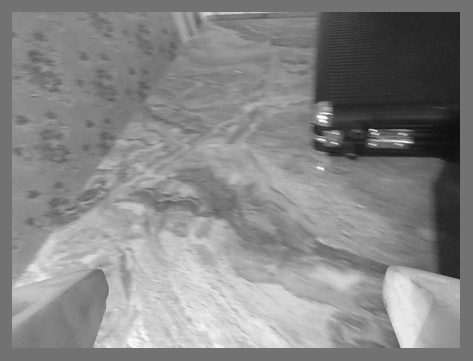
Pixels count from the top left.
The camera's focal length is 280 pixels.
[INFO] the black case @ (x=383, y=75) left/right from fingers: Right 121 mm.
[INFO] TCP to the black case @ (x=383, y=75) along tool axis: 183 mm.
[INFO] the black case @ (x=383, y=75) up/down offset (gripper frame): Up 52 mm.
